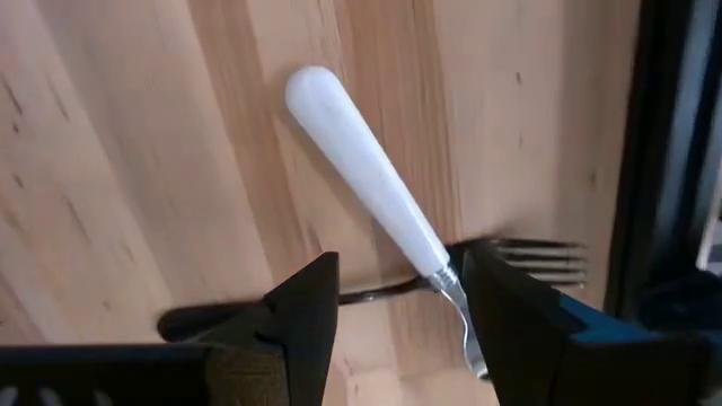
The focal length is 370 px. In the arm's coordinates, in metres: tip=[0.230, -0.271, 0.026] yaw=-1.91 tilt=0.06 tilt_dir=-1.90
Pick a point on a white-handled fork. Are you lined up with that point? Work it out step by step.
White-handled fork: pixel (367, 169)
Where the gripper would land: (392, 223)
Gap right in the image: about -0.010 m
Gap up in the image: about 0.021 m
Image right, in the arm's axes = (cos(yaw), sin(yaw)) = (cos(-1.91), sin(-1.91)) = (-0.333, -0.943)
Image up, in the arm's axes = (-sin(yaw), cos(yaw)) = (0.943, -0.333)
Move = gap right * image right + gap up * image up = -0.010 * (-0.333, -0.943) + 0.021 * (0.943, -0.333) = (0.023, 0.002) m
Goal = tip + move = (0.230, -0.271) + (0.023, 0.002) = (0.253, -0.269) m
Length of the move = sqrt(0.023^2 + 0.002^2) = 0.023 m
Lined up (within 0.02 m)? 0.023 >= 0.02, so no
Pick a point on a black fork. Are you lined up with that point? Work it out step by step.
Black fork: pixel (384, 294)
Where the gripper would land: (392, 223)
Gap right in the image: about -0.002 m
Gap up in the image: about -0.036 m
Image right, in the arm's axes = (cos(yaw), sin(yaw)) = (cos(-1.91), sin(-1.91)) = (-0.333, -0.943)
Image up, in the arm's axes = (-sin(yaw), cos(yaw)) = (0.943, -0.333)
Move = gap right * image right + gap up * image up = -0.002 * (-0.333, -0.943) + (-0.036) * (0.943, -0.333) = (-0.033, 0.014) m
Goal = tip + move = (0.230, -0.271) + (-0.033, 0.014) = (0.197, -0.257) m
Length of the move = sqrt((-0.033)^2 + 0.014^2) = 0.036 m
Lined up (within 0.02 m)? 0.036 >= 0.02, so no
